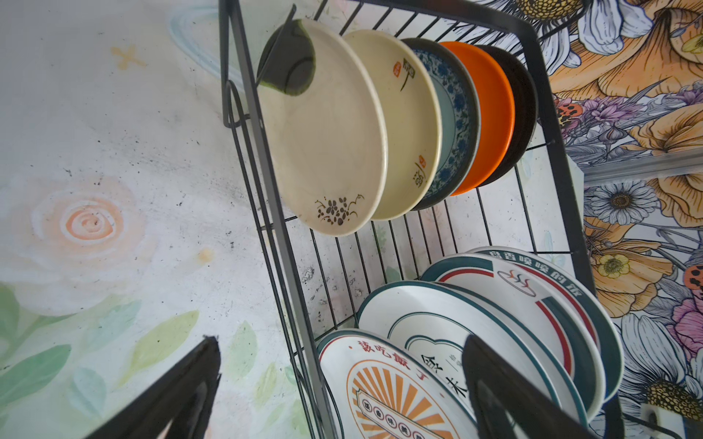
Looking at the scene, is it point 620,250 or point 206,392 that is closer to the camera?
point 206,392

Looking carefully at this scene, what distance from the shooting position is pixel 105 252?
193mm

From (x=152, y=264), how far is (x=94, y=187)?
0.230 ft

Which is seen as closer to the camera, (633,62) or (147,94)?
(147,94)

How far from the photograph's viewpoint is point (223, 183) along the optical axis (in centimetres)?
23.9

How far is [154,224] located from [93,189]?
0.153ft

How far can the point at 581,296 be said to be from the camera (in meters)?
0.19

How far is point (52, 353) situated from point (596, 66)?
2.645 feet

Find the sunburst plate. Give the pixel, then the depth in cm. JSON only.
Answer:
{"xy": [392, 395], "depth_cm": 19.2}

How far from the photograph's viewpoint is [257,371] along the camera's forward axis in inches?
9.37

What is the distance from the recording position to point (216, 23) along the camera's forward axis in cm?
24.9

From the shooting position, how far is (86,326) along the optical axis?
18.4cm

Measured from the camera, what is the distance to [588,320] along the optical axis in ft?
0.63

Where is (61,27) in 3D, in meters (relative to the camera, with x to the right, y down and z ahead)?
(-0.219, -0.134, 0.192)

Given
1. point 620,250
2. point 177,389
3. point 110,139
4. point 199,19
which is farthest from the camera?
point 620,250

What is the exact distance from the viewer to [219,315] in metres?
0.23

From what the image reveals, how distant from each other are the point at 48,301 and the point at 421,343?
0.922 feet

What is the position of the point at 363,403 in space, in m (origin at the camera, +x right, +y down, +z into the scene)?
(0.018, 0.149, 0.205)
